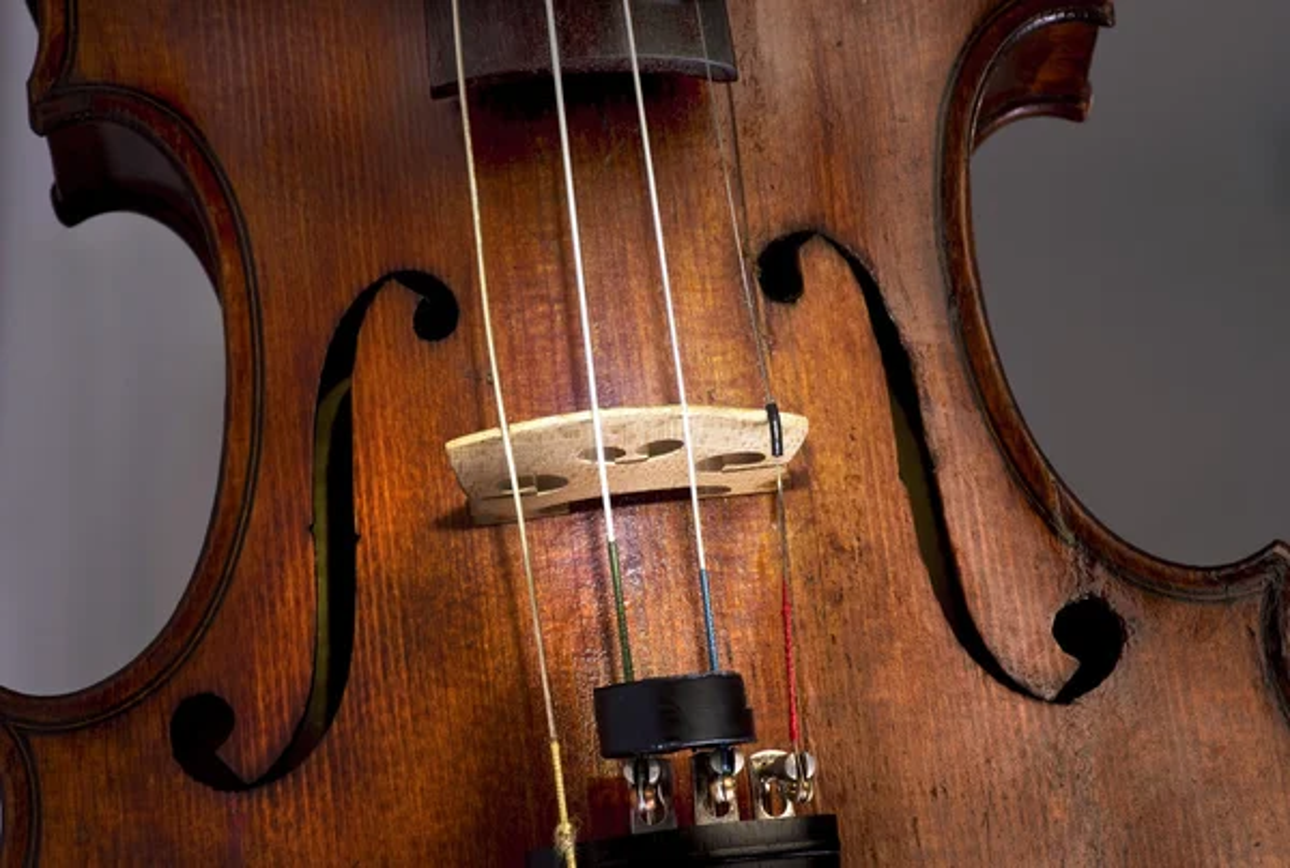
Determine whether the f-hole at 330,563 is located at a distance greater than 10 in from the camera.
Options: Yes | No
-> Yes
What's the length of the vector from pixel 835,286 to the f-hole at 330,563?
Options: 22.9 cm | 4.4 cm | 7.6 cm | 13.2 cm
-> 7.6 cm
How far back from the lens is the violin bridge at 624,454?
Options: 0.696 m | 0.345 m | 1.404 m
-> 0.345 m
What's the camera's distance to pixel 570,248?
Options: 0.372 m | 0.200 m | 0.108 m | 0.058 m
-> 0.372 m
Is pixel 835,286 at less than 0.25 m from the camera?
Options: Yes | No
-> No
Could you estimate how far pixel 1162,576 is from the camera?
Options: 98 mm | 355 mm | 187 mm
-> 355 mm
